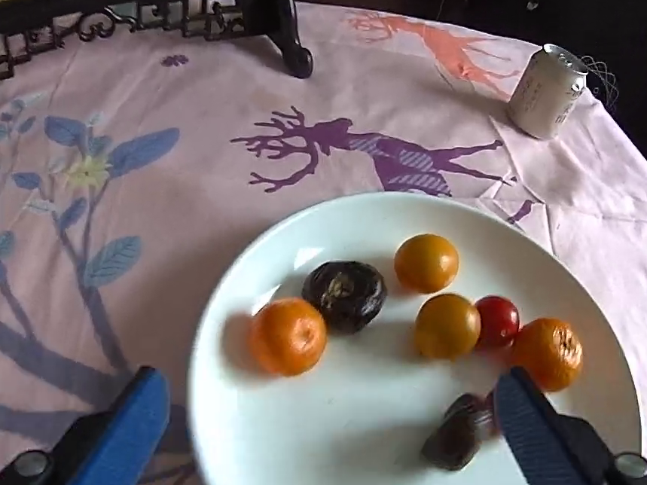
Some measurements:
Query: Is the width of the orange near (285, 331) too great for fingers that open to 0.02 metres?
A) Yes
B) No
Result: A
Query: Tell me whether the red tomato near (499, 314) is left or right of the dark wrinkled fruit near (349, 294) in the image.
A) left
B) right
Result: B
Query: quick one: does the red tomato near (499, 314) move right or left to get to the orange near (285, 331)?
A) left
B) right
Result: A
